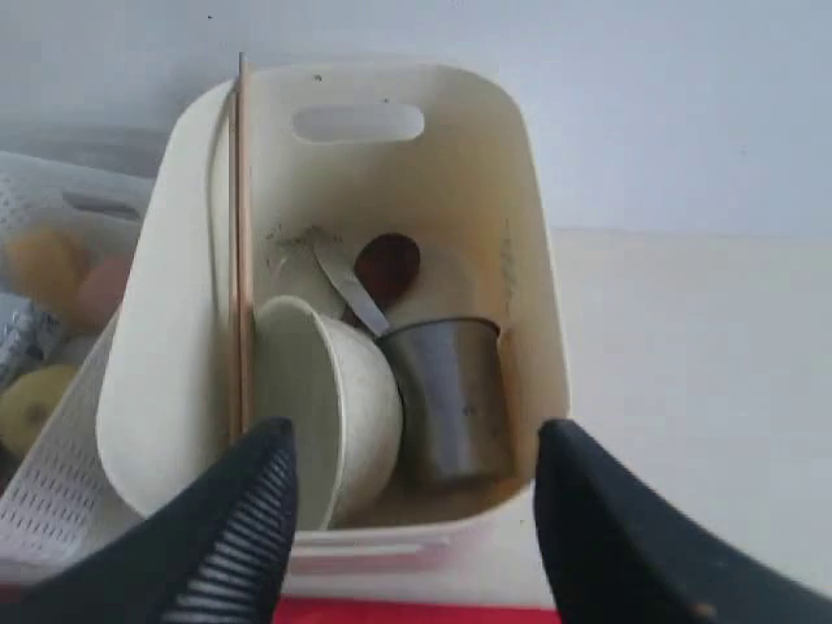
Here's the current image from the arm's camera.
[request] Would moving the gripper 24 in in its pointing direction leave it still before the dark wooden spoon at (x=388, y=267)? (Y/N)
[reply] N
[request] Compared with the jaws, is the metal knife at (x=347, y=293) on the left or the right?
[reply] Pretty sure it's left.
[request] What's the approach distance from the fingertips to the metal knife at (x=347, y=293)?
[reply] Roughly 0.294 m ahead of the tips.
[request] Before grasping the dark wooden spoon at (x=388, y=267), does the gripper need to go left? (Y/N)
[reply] Y
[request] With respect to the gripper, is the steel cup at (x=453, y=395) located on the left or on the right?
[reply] My answer: right.
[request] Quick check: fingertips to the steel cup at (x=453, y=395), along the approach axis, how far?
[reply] Still 0.179 m.
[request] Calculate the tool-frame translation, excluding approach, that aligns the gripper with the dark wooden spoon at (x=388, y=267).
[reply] You'd move 0.014 m to the left and 0.058 m down.
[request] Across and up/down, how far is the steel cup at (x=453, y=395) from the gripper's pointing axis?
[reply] The alignment correction needed for the steel cup at (x=453, y=395) in the gripper's own frame is 0.020 m to the right and 0.089 m down.
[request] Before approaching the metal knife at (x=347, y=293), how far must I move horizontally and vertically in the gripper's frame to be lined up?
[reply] The alignment correction needed for the metal knife at (x=347, y=293) in the gripper's frame is 0.041 m to the left and 0.078 m down.
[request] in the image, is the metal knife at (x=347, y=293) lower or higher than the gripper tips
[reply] The metal knife at (x=347, y=293) is higher in the image.
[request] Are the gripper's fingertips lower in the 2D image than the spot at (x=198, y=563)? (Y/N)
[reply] N.
